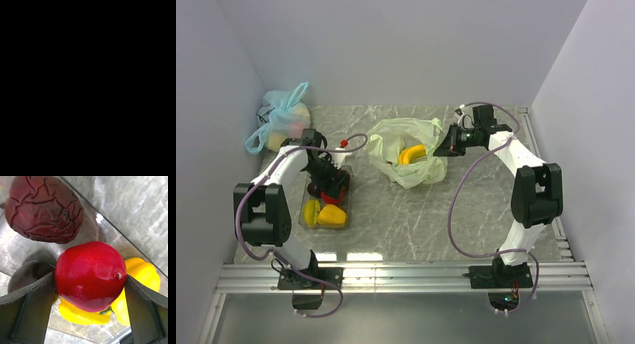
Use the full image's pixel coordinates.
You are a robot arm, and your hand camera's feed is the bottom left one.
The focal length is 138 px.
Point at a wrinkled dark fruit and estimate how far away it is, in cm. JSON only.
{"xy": [42, 209], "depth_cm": 10.6}
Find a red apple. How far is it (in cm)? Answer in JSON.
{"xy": [90, 271], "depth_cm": 11.5}
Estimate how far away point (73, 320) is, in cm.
20.8
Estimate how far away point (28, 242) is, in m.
0.182
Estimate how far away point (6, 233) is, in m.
0.171
